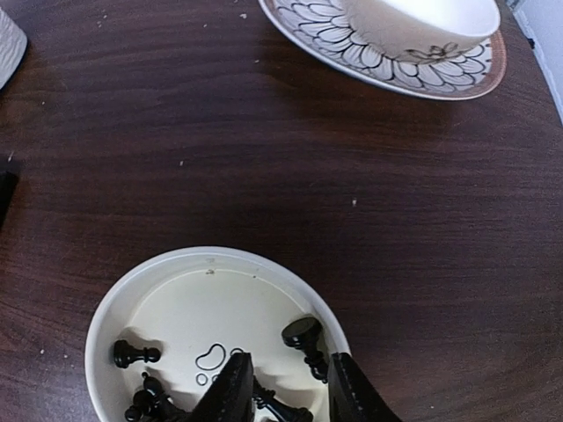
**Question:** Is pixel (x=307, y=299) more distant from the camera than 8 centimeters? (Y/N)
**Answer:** Y.

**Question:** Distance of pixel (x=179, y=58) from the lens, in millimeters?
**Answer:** 193 millimeters.

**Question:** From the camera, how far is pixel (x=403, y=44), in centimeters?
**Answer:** 15.2 centimeters.

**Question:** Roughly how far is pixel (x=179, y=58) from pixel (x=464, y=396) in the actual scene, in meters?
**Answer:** 0.313 meters.

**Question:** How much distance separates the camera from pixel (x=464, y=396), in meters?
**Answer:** 0.147 meters.

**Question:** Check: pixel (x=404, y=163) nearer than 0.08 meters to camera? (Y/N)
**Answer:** N.

